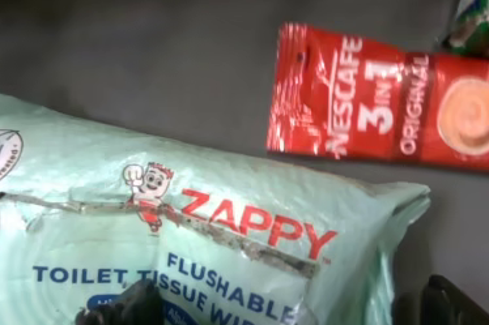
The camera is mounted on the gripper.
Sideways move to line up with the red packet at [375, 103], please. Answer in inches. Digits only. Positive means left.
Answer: -0.8
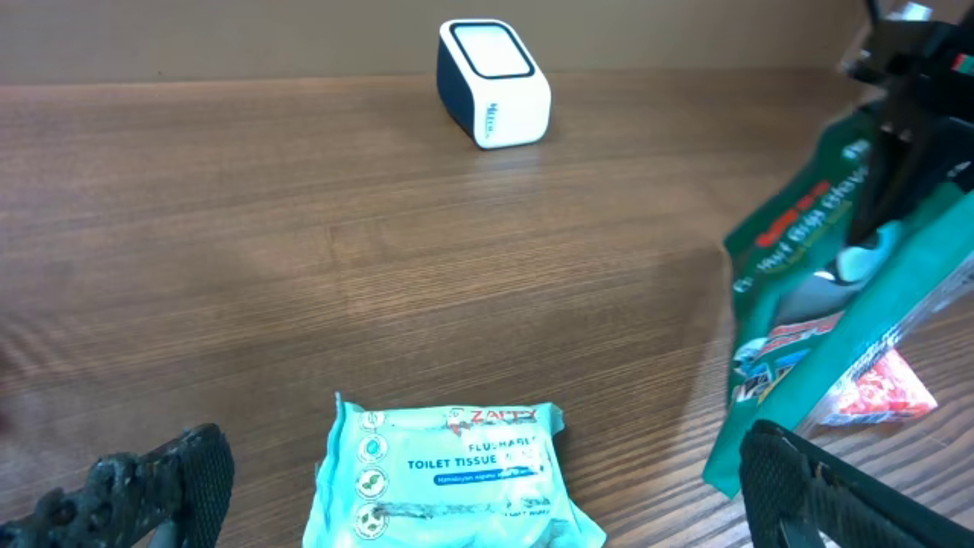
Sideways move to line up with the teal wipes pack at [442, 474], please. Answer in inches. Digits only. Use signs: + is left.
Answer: 0.8
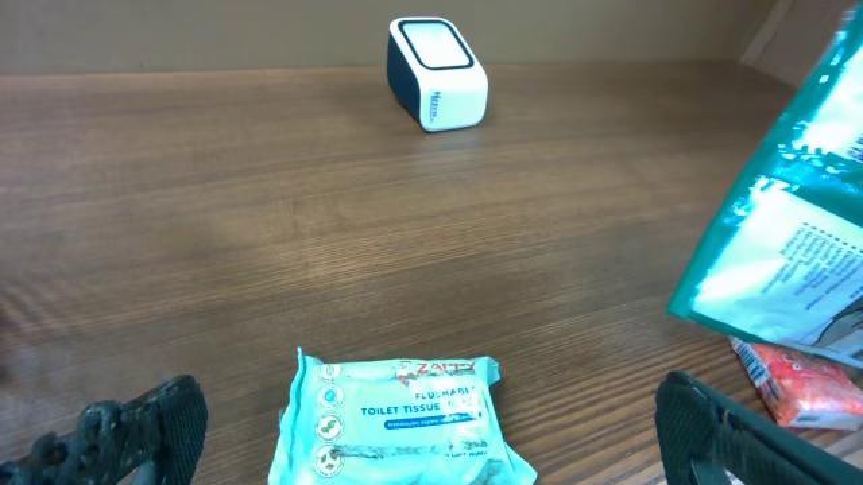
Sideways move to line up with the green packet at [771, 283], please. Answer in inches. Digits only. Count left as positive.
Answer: -7.0
